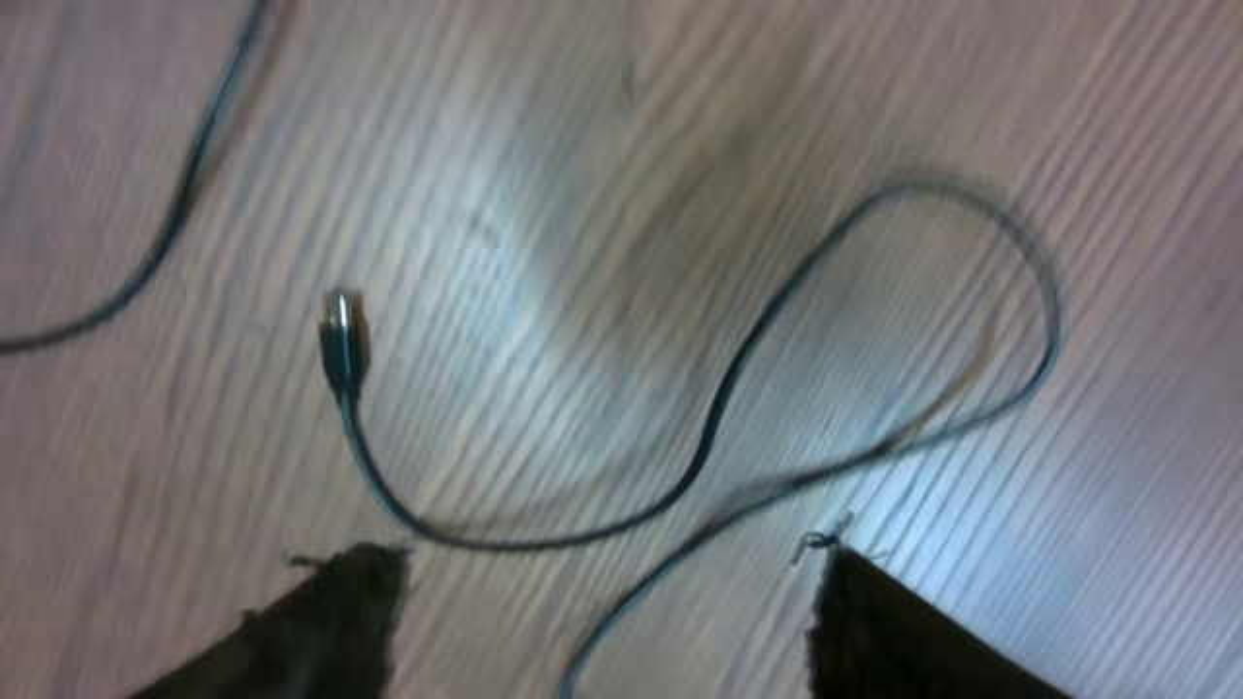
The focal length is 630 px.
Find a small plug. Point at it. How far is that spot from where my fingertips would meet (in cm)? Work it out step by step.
Where the fingertips would meet: pixel (614, 578), depth: about 9.5 cm
Small plug: pixel (342, 327), depth: about 26.1 cm
Ahead = object depth - fingertip depth = 26.1 - 9.5 = 16.6 cm
Right of the fingertips: about -11.3 cm
Down from the fingertips: about -4.3 cm
Distance = sqrt(ahead^2 + right^2 + down^2) = sqrt(16.6^2 + (-11.3)^2 + (-4.3)^2) = 20.5 cm
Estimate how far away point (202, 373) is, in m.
0.266
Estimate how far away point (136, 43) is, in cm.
24.2
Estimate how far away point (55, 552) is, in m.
0.280
